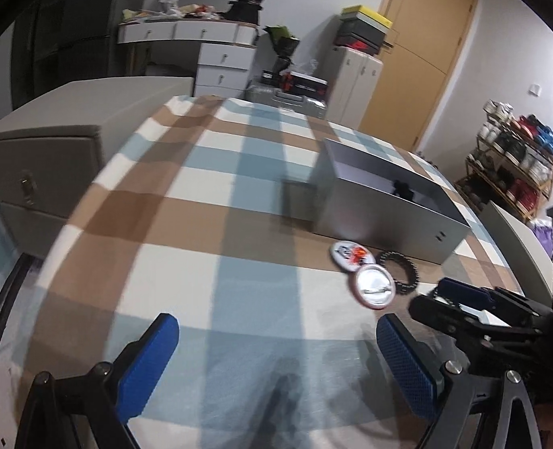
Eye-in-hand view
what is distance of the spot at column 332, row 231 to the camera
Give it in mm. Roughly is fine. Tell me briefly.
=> It's 232 mm away.
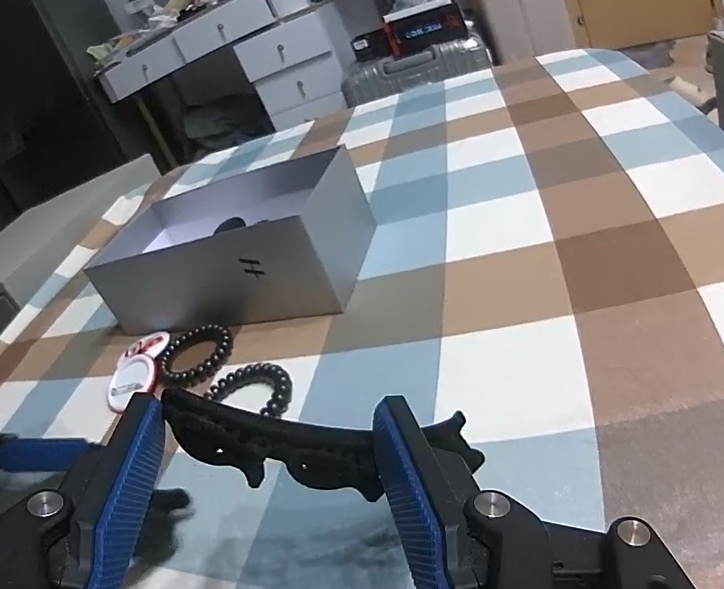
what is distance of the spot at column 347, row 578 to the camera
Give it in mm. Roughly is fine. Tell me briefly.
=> It's 151 mm away.
